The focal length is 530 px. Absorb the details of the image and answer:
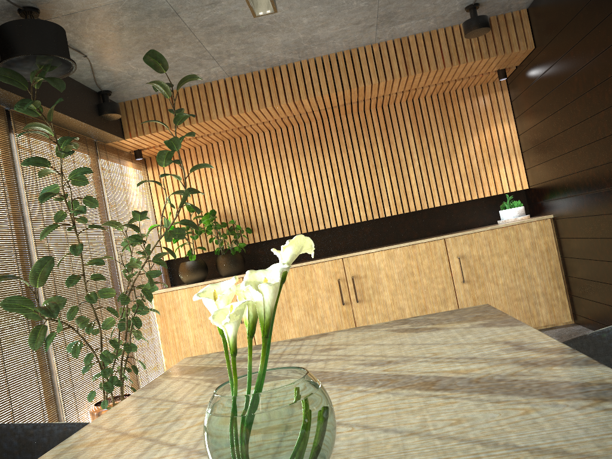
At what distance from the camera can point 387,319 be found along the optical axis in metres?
6.28

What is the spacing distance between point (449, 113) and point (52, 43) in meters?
4.80

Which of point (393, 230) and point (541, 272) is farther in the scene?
point (393, 230)

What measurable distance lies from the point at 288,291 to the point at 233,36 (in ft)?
9.78

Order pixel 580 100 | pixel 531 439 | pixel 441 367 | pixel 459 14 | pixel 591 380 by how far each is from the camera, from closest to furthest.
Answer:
pixel 531 439
pixel 591 380
pixel 441 367
pixel 580 100
pixel 459 14

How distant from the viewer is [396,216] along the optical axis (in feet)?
23.2

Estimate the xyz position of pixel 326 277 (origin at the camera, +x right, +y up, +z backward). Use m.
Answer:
(0.24, -0.57, -6.36)

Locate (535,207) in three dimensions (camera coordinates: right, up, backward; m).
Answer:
(2.87, 0.27, -6.62)

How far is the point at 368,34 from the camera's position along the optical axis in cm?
553

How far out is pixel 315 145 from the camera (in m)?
7.01

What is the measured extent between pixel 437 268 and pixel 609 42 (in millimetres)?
2943

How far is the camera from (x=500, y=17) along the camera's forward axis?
5.68 metres

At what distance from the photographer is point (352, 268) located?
633cm

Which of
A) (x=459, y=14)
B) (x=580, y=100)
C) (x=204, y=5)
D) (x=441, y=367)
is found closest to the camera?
(x=441, y=367)

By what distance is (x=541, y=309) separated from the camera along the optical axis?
610 centimetres

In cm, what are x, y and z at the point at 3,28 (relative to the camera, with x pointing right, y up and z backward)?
(-206, 137, -360)

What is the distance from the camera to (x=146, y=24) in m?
4.36

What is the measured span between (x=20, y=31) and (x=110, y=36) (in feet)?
3.15

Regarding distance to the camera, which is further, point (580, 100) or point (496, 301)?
point (496, 301)

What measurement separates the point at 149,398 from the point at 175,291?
14.3 ft

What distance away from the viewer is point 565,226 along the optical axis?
19.0 ft

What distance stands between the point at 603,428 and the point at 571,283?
5.34m
